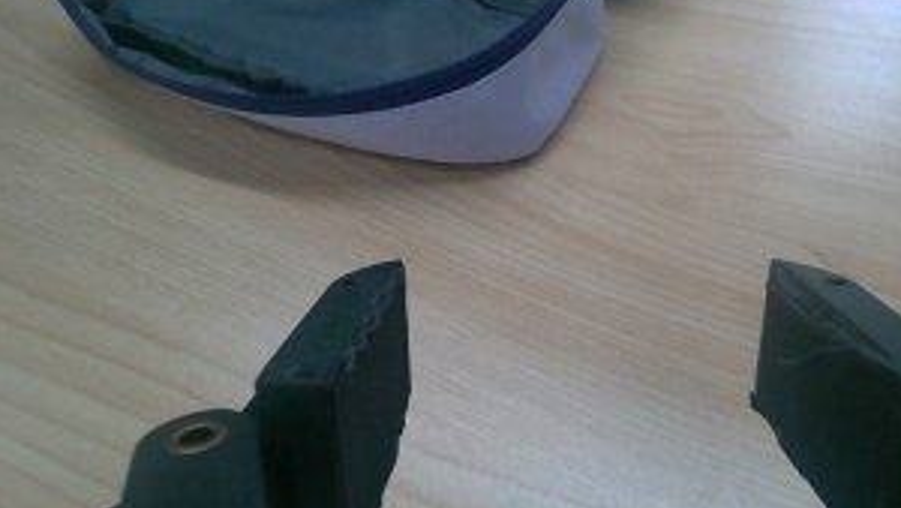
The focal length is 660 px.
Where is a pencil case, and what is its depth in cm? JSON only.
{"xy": [388, 31], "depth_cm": 26.7}
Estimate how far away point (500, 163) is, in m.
0.23
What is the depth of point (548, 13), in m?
0.21
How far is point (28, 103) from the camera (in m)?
0.26
